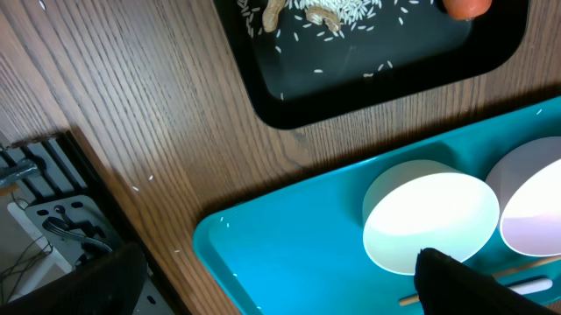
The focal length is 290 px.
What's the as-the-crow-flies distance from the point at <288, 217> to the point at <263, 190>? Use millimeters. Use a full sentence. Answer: In the real scene, the point at <288, 217> and the point at <263, 190> are separated by 43 mm, point to point.
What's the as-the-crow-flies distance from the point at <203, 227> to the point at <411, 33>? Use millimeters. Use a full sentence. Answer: In the real scene, the point at <203, 227> and the point at <411, 33> are separated by 261 mm, point to point.
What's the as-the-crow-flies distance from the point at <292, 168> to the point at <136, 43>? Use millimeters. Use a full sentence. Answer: In the real scene, the point at <292, 168> and the point at <136, 43> are separated by 169 mm, point to point.
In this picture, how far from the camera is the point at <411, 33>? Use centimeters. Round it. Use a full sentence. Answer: The point at <411, 33> lies at roughly 22 cm from the camera.
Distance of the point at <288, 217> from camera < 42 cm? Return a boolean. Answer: true
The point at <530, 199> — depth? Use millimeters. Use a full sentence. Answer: From where the picture was taken, the point at <530, 199> is about 293 mm away.
